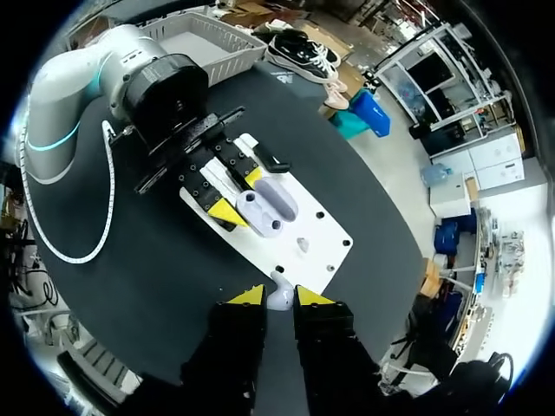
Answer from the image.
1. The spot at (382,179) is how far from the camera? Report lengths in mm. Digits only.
1574
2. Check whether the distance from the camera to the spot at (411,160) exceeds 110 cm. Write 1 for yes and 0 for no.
1
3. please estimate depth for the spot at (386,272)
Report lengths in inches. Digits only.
15.6
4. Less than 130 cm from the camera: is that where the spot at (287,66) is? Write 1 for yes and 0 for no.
1
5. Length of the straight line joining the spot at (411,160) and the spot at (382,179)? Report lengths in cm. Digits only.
89.9
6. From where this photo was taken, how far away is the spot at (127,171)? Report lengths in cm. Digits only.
22.1
